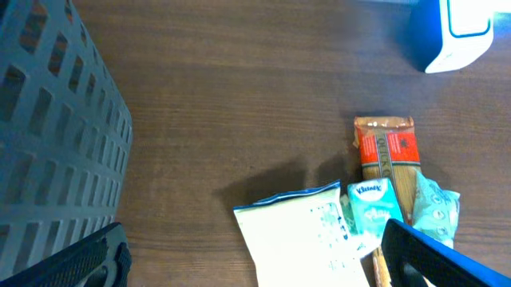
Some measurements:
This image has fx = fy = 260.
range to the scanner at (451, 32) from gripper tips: 18 inches.
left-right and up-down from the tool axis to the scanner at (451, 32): Right by 11 inches, up by 2 inches.
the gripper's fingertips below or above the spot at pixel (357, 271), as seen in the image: Above.
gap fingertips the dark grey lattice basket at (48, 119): 6 inches.
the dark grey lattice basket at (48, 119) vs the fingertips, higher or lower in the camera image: Higher.
